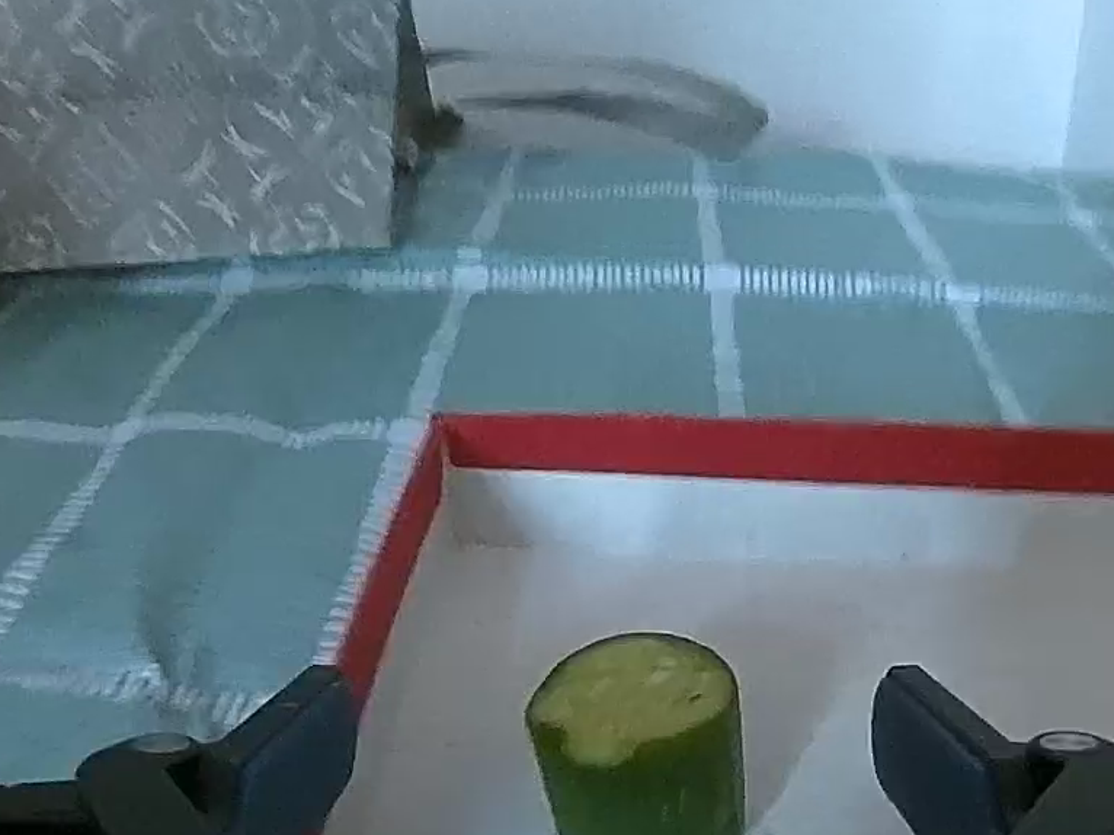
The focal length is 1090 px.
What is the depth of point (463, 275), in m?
0.387
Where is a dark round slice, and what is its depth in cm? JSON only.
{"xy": [639, 719], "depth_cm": 16.1}
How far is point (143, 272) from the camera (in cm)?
39.2
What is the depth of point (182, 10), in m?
0.361
